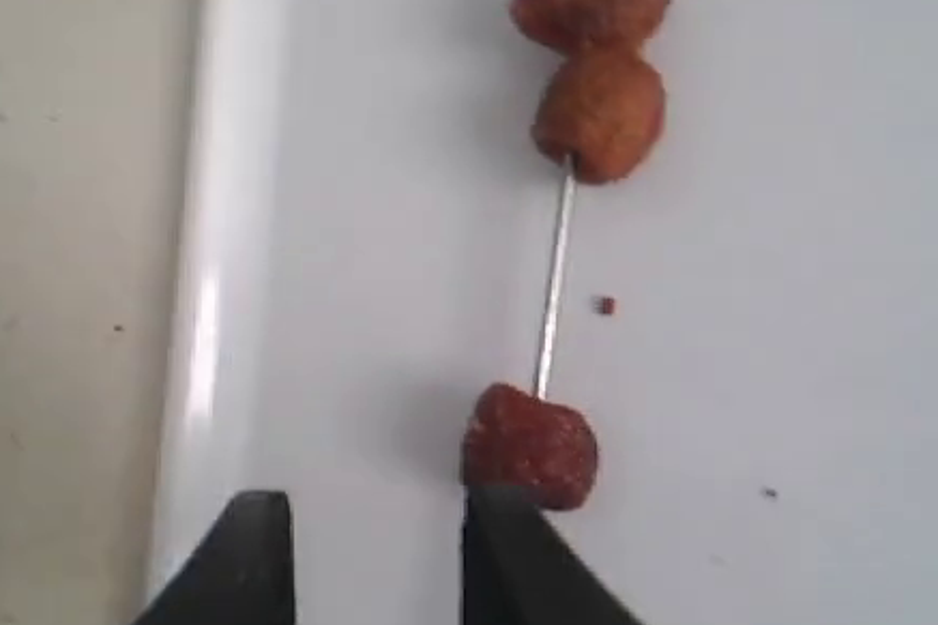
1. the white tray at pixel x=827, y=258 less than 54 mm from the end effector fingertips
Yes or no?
No.
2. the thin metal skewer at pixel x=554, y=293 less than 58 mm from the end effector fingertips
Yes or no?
No.
